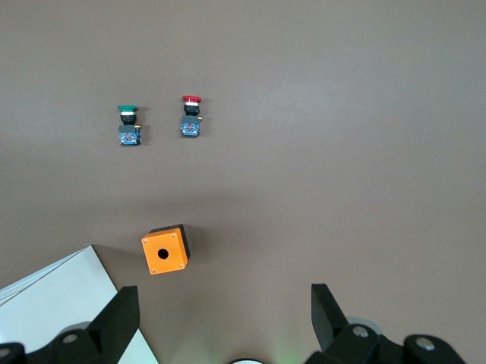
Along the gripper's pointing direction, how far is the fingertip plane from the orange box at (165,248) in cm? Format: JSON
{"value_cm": 40.4}
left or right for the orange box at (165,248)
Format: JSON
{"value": "left"}
